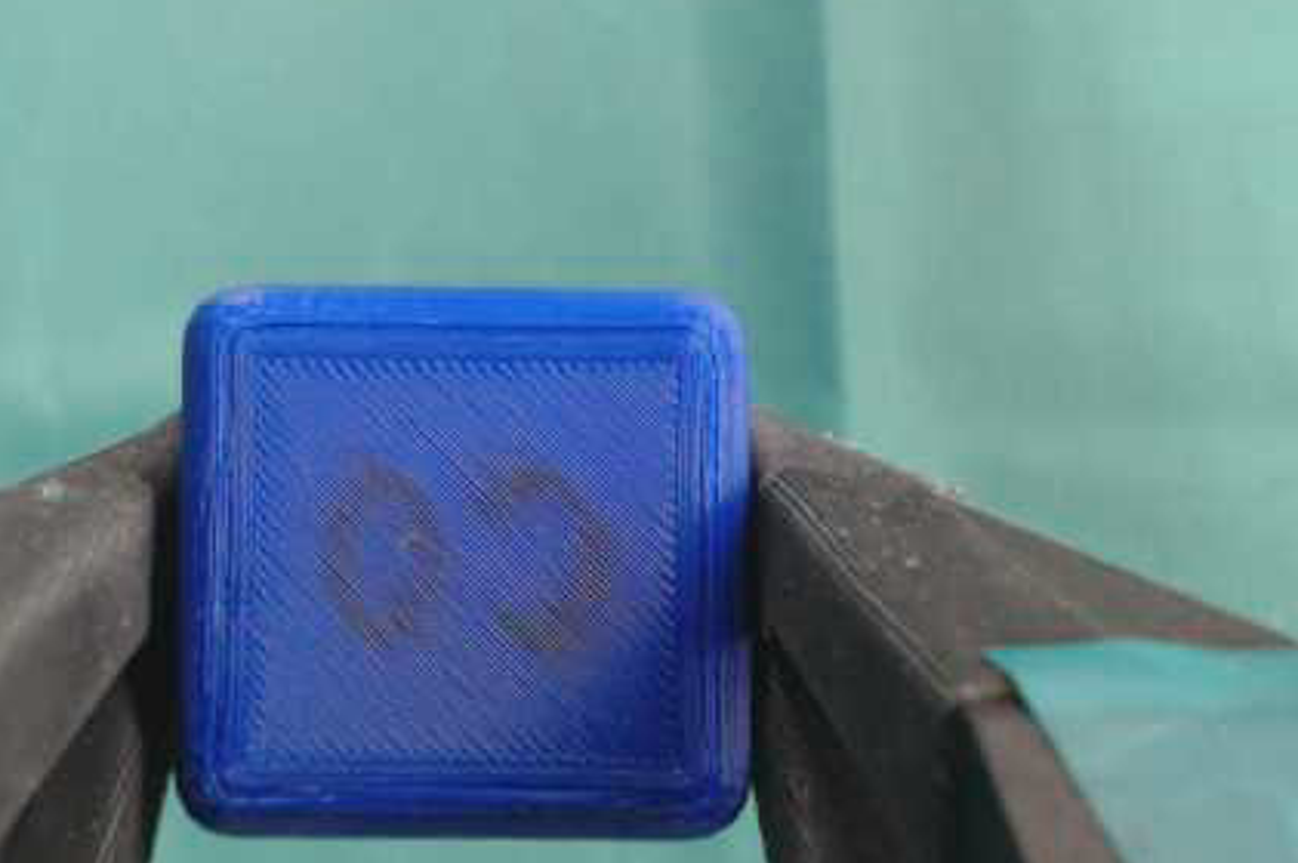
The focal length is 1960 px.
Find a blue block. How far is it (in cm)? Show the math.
Pixel: (467, 503)
Edge pixels: (183, 560), (741, 560)
Apparent size = 741 - 183 = 558 px
True size ~ 4.1 cm
Distance = focal length * true size / apparent size = 1960 * 4.1 / 558 = 14.4 cm
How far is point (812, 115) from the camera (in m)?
0.41
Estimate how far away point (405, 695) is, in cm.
14.4
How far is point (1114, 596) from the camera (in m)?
0.12
